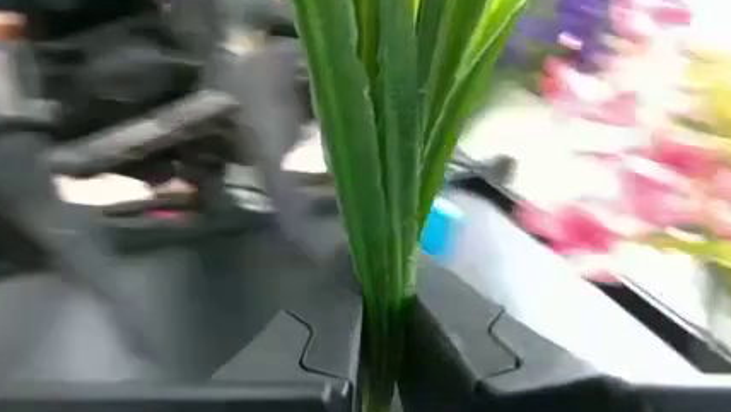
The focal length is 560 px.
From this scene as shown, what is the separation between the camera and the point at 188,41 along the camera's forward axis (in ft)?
0.629

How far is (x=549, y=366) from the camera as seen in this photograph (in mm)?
63

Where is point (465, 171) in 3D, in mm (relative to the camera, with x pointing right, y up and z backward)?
(139, 49, -787)

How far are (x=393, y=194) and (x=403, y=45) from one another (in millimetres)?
21

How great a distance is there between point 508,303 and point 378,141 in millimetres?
538

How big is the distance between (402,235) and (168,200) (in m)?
0.630

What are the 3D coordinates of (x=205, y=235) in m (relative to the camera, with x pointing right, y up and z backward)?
(-0.186, -0.033, -0.635)

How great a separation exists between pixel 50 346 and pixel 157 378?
107mm

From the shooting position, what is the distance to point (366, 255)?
85 mm

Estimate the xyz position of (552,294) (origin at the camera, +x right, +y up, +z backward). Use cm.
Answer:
(19.7, -9.3, -60.4)

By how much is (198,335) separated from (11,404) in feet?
1.640

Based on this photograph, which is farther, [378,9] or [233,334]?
[233,334]

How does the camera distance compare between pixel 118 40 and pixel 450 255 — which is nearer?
pixel 118 40

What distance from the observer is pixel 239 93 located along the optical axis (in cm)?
19.3

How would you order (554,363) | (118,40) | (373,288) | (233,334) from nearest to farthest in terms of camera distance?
(554,363) < (373,288) < (118,40) < (233,334)

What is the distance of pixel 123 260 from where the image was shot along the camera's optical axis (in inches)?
22.94

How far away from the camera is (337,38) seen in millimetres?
74

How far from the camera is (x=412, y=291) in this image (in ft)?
0.276

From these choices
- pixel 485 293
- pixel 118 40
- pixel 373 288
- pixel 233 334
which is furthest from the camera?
pixel 485 293

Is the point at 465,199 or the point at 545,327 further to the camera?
the point at 465,199

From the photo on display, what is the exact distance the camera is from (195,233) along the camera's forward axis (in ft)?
2.080

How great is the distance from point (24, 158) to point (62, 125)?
26 mm

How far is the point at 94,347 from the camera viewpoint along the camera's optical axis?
48.1 centimetres
